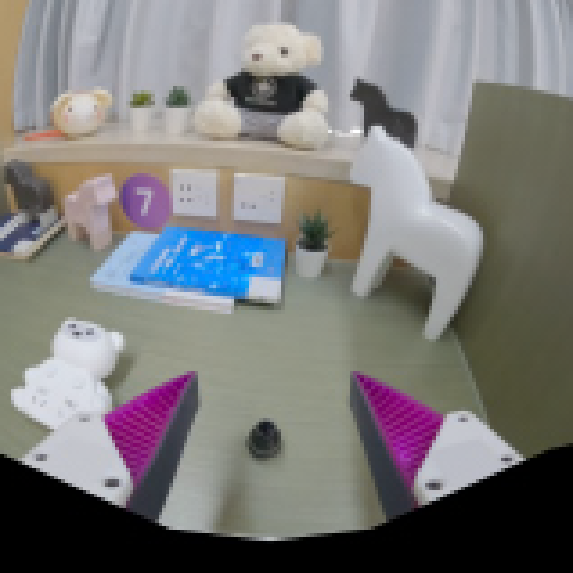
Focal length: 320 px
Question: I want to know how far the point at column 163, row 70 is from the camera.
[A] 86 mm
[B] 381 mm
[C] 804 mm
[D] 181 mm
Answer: C

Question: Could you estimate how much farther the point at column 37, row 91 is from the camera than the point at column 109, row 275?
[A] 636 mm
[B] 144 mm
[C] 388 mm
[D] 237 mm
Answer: D

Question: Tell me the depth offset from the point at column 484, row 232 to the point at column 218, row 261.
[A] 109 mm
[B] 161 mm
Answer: A

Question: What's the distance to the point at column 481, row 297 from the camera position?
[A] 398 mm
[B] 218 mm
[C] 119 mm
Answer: A

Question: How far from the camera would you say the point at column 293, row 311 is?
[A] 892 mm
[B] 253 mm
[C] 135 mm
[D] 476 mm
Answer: D

